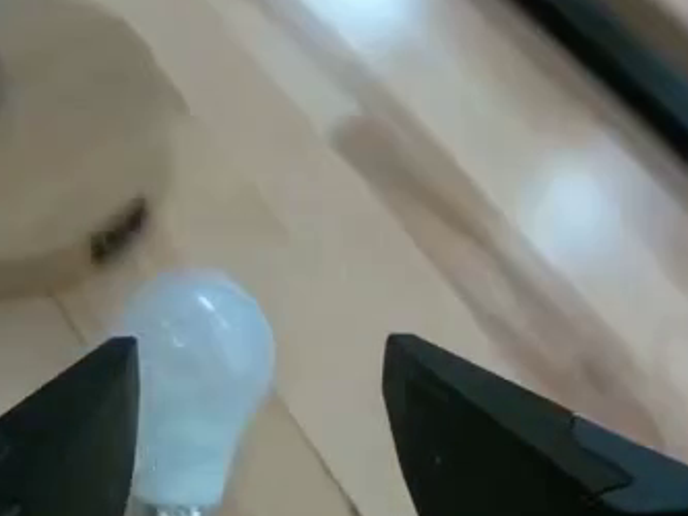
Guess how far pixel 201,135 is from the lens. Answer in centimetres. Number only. 28.8
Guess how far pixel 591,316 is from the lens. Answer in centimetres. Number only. 30.0
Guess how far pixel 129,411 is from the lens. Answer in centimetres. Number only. 9.1
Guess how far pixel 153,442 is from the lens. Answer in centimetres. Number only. 20.4
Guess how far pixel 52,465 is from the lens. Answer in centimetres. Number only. 6.2
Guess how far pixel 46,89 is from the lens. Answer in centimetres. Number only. 24.2
